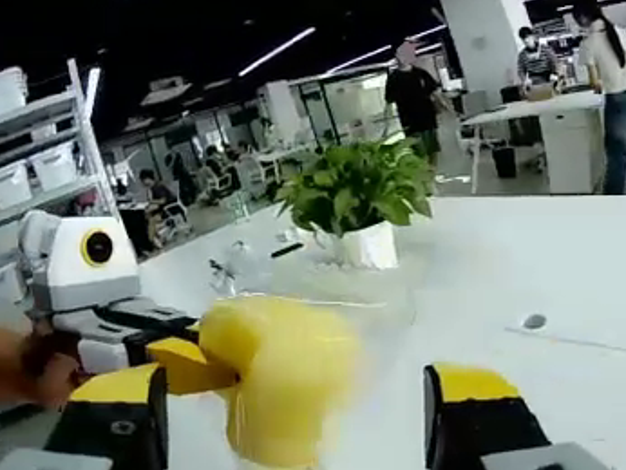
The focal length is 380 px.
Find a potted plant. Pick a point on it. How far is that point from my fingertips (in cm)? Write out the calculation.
Where the fingertips would meet: at (326, 361), depth ≈ 12.8 cm
Potted plant: at (362, 190), depth ≈ 81.6 cm
Forward = object depth − fingertip depth = 81.6 − 12.8 = 68.8 cm
Right of the fingertips ≈ 13.5 cm
Down from the fingertips ≈ -8.7 cm
Distance = √(forward² + right² + down²) = √(68.8² + 13.5² + (-8.7)²) = 70.6 cm
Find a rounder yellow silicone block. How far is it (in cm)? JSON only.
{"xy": [270, 418], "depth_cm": 12.3}
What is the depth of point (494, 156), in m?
3.842
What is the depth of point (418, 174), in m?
0.831
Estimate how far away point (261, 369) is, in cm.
12.3
